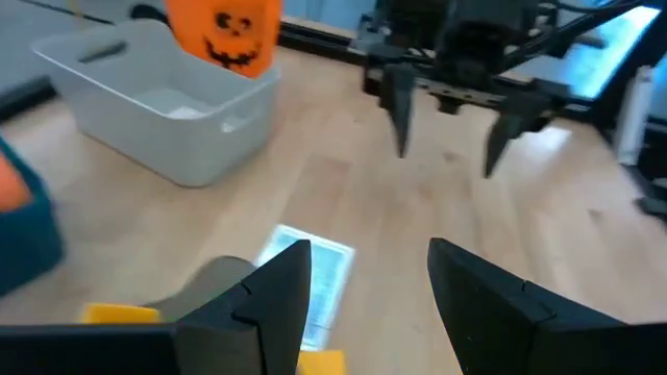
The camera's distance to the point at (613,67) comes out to 0.53 m.
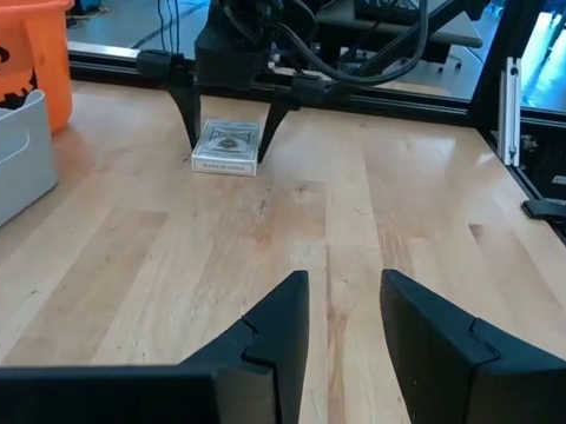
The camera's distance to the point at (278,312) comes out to 0.08 m.
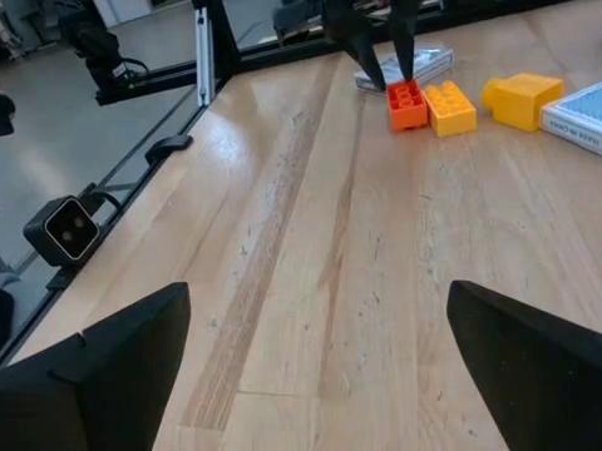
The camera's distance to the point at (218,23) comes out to 0.62 m.
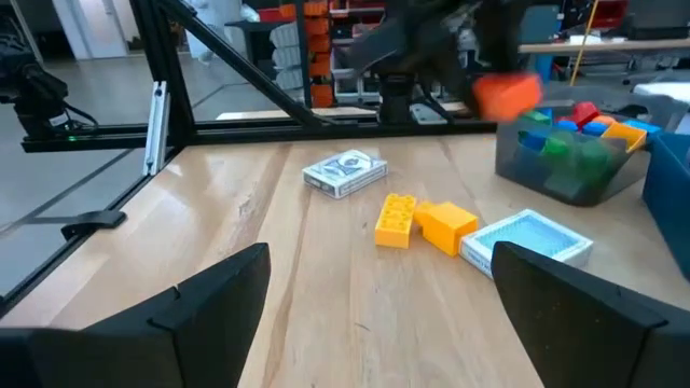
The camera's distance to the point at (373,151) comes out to 0.54 m.
